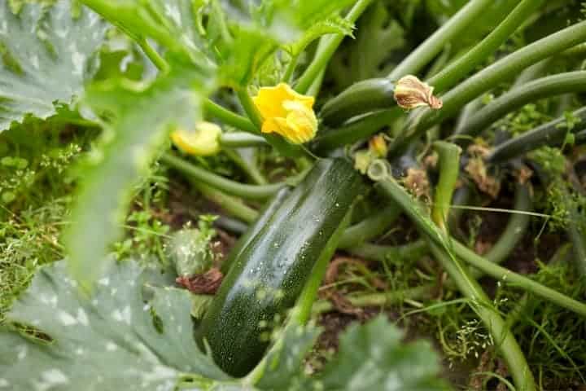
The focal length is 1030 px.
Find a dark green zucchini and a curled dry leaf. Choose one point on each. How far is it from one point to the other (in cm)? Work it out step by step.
Dark green zucchini: at (277, 265), depth ≈ 89.1 cm
Curled dry leaf: at (202, 282), depth ≈ 95.2 cm
Gap in the image plane ≈ 7.3 cm
Depth gap = 95.2 − 89.1 = 6.1 cm
Straight-line distance = √(gap in the image plane² + depth gap²) = √(7.3² + 6.1²) = 9.5 cm
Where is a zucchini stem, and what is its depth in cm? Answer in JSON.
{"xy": [224, 181], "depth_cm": 108.8}
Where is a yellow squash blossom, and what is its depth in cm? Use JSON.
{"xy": [286, 113], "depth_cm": 89.4}
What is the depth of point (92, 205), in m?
0.607
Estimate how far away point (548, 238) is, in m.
1.102
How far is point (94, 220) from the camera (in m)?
0.604
